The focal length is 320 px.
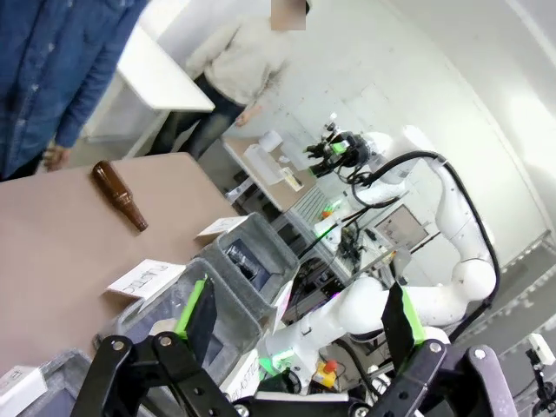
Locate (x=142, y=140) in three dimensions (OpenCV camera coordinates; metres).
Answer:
(-0.714, -0.383, 1.523)

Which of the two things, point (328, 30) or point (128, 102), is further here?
point (328, 30)

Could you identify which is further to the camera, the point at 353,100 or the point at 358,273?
the point at 353,100

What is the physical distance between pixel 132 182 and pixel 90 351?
1.558 ft

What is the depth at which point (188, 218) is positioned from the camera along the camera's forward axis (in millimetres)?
865

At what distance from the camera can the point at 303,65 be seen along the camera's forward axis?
3143 millimetres

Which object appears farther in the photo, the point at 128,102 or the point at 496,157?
the point at 496,157

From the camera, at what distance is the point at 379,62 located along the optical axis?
2867mm

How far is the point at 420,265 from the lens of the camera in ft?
10.47

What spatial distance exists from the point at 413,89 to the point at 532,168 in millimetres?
1511

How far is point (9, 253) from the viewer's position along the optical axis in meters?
0.40

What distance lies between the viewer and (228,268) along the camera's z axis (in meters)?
0.72

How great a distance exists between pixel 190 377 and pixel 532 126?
11.449 feet

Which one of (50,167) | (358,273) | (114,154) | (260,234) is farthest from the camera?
(114,154)

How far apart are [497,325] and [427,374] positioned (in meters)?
3.35

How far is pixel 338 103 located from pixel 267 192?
1.81 meters

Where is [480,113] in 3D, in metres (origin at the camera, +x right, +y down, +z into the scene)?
(2.047, -1.008, 2.613)

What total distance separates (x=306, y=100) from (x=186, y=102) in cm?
210.7

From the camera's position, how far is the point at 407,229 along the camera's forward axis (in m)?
2.57

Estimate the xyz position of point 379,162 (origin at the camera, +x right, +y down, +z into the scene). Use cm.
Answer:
(28.0, -13.9, 83.6)

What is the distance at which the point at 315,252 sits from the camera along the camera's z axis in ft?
6.31

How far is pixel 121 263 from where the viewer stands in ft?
1.95

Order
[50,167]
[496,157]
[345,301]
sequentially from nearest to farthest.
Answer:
[50,167] → [345,301] → [496,157]
